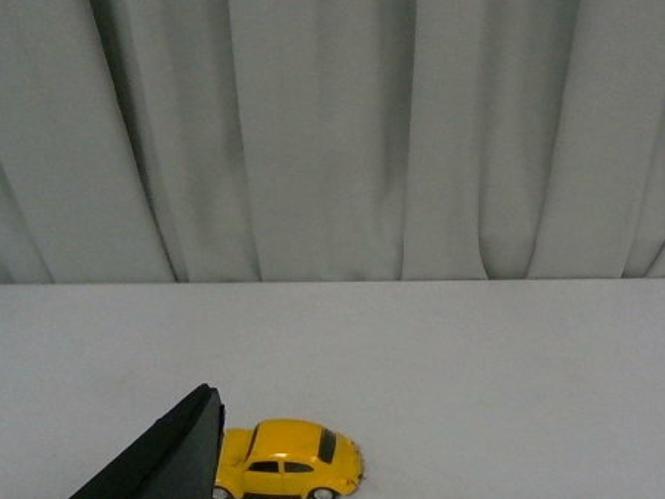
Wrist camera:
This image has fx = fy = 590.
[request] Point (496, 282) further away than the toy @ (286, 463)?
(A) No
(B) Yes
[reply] B
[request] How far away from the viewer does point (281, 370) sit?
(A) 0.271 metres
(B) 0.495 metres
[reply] B
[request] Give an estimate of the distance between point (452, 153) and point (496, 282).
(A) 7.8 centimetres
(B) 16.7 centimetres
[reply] B
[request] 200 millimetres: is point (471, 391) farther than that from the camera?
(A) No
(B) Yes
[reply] B
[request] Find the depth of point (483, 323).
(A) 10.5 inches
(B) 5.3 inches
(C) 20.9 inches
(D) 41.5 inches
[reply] C
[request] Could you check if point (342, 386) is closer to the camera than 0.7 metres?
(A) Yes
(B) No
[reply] A
